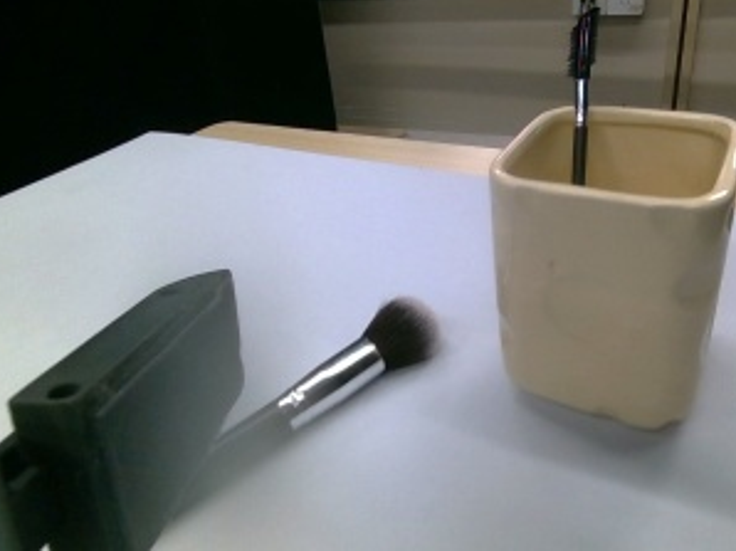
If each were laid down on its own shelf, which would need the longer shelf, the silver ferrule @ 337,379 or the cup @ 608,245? The cup
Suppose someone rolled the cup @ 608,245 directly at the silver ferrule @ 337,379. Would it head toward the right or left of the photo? Left
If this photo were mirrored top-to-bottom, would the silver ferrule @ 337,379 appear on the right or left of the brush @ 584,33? Left
